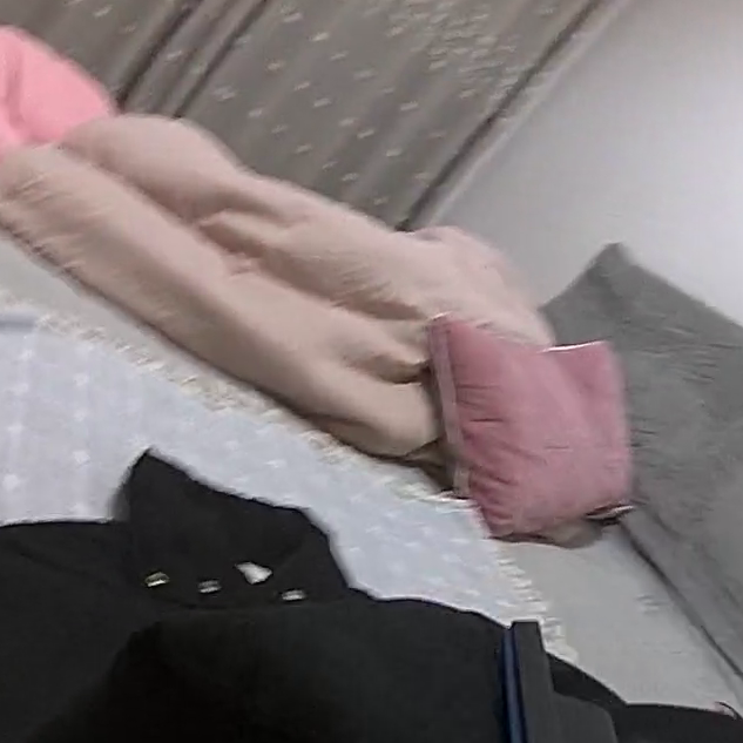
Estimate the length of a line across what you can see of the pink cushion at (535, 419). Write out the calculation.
Actual size ≈ 33.4 cm
Edge pixels: (522, 342), (554, 529)
Size in pixels = √((554 − 522)² + (529 − 342)²) = 190 px
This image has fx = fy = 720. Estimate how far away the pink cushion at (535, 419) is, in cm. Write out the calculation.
Distance = focal length × actual size ÷ size in pixels = 720 × 33.4 ÷ 190 = 126.6 cm
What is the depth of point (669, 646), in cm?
126.5
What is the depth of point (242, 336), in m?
0.936
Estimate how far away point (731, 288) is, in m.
1.886
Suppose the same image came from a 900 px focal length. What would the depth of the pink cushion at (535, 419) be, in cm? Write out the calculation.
Distance = focal length × actual size ÷ size in pixels = 900 × 33.4 ÷ 190 = 158.2 cm
